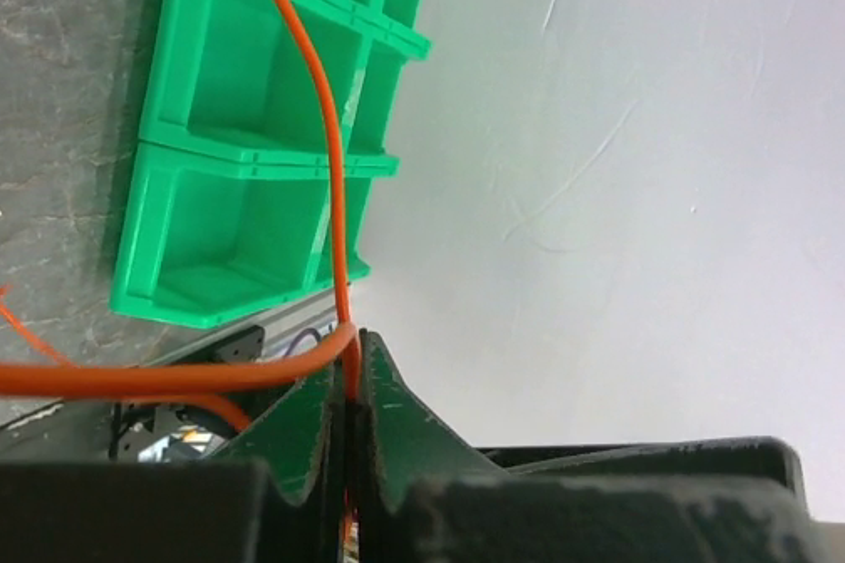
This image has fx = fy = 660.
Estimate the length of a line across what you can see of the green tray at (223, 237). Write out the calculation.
Actual span ≈ 11.9 cm
Edges: (214, 325), (238, 164)
Apparent span = √((238 − 214)² + (325 − 164)²) = 163 px
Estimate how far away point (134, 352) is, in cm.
53.5
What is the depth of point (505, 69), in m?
0.73
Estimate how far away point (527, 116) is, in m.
0.73
